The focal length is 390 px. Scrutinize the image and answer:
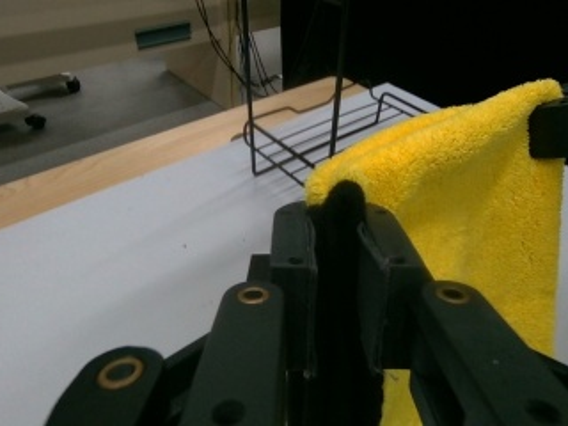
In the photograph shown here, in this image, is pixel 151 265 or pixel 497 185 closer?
pixel 497 185

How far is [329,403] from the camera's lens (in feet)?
0.299

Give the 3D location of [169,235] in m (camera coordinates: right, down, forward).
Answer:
(-0.100, 0.019, 0.338)

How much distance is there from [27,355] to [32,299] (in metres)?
0.047

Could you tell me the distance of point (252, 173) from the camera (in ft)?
1.339

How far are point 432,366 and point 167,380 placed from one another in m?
0.045

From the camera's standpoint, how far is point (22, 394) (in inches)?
9.25

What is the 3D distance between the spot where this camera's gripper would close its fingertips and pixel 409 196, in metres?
0.028

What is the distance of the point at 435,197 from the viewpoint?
0.426 ft

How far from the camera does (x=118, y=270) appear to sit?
1.009ft

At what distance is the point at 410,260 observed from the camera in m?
0.074

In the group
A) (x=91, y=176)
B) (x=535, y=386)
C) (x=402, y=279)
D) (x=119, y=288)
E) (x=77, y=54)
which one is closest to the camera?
(x=535, y=386)

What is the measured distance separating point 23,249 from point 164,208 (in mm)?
116

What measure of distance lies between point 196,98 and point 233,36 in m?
0.402

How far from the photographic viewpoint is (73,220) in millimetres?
346

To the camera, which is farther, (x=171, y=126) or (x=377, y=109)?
(x=171, y=126)

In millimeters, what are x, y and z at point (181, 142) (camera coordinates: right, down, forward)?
(-126, -87, 481)

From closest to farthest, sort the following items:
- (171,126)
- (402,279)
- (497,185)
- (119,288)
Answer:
(402,279) < (497,185) < (119,288) < (171,126)

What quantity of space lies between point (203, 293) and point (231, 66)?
4.872 feet

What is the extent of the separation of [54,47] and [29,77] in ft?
0.401

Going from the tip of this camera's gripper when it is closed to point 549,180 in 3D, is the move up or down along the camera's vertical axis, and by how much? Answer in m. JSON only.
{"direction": "up", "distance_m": 0.022}

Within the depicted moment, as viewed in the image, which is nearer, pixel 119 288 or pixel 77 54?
pixel 119 288

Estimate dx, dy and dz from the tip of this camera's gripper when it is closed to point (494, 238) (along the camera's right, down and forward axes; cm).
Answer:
(7.8, 0.3, 4.8)

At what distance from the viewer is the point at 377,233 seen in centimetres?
8.4

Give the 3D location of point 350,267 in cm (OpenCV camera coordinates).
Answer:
(1.5, 1.3, 8.9)

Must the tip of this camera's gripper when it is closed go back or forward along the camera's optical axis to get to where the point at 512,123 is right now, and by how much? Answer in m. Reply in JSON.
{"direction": "forward", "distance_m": 0.031}

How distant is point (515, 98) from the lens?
148 millimetres
